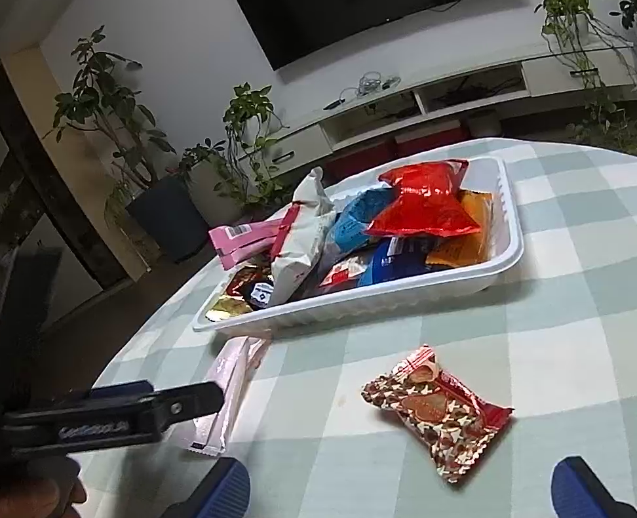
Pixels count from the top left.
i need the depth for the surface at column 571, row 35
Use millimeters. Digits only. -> 1300
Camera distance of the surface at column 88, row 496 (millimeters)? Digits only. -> 278
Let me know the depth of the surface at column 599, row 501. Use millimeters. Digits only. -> 65
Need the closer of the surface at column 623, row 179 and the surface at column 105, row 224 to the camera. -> surface at column 623, row 179
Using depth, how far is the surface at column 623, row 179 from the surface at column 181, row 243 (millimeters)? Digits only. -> 2615
